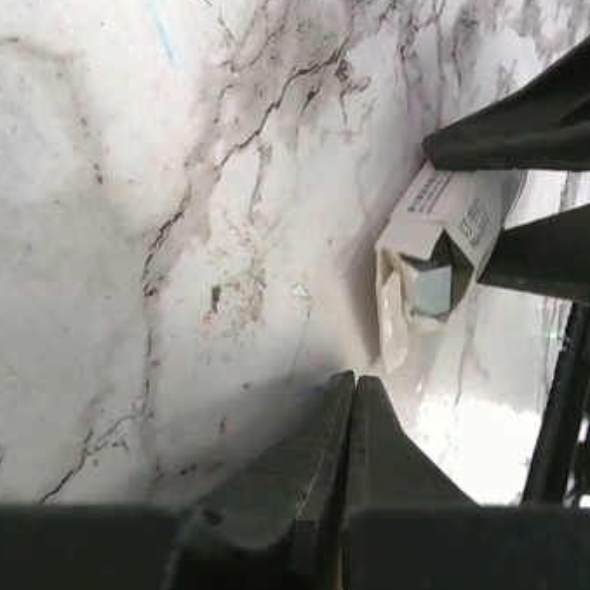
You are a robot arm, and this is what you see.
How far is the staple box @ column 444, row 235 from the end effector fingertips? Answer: The staple box @ column 444, row 235 lies roughly 4.2 cm from the fingertips.
